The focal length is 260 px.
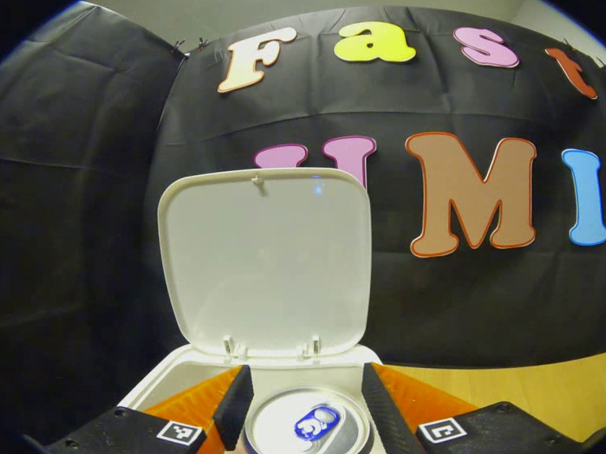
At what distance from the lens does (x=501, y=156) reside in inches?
17.06

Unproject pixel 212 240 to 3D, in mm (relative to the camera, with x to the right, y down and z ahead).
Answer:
(-84, 13, 227)

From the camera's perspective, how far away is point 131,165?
638 millimetres

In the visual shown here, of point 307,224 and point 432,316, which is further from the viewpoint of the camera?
point 432,316

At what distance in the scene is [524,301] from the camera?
1.400ft

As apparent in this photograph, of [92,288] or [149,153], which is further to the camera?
[149,153]

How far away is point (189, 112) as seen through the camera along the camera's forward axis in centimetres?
75.1

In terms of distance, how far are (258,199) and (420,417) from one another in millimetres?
212

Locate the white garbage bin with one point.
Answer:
(159, 380)

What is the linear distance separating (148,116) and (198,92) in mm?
199

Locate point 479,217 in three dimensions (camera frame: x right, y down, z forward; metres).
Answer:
(0.392, -0.031, 0.474)

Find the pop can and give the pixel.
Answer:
(307, 429)

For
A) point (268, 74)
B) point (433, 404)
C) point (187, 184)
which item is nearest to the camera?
point (433, 404)

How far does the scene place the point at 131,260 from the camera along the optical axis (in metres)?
0.655

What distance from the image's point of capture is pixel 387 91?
1.762ft

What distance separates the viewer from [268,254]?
0.231 metres

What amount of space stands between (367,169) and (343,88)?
0.265 m

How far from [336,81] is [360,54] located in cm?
13.5

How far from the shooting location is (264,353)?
24.4 cm
